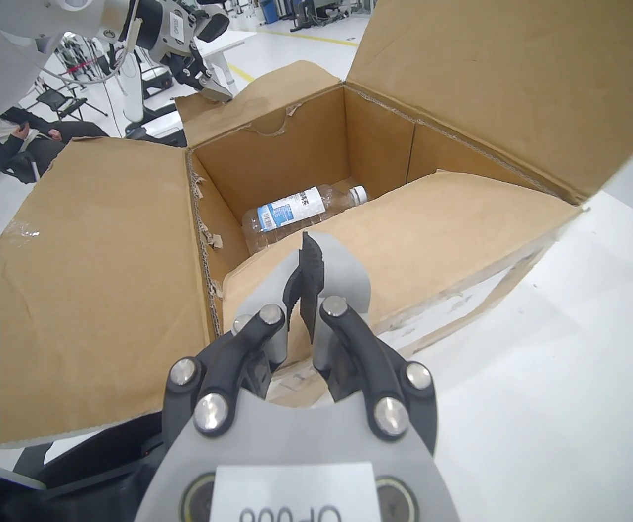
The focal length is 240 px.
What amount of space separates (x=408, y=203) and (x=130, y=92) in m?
2.311

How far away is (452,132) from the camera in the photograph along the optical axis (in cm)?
19.5

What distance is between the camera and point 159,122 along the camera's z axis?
1802mm

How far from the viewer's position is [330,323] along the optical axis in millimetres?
81

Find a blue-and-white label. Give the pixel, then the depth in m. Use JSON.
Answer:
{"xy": [291, 210], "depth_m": 0.333}

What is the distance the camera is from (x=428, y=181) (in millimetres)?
206

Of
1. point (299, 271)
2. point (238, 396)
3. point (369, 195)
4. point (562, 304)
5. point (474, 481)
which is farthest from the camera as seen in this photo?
point (369, 195)

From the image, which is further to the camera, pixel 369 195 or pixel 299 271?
pixel 369 195

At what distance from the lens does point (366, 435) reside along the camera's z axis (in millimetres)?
56

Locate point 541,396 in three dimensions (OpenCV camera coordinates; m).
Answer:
(0.216, 0.131, 0.197)

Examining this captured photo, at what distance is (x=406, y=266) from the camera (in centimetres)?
14.3

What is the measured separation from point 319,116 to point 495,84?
0.188 meters

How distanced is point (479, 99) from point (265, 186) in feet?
0.824

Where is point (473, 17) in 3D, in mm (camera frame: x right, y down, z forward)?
(134, -190, 168)

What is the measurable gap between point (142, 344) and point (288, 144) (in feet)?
0.878

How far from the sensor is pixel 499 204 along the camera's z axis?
0.151 m

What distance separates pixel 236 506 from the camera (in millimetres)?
45

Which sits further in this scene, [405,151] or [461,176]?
[405,151]
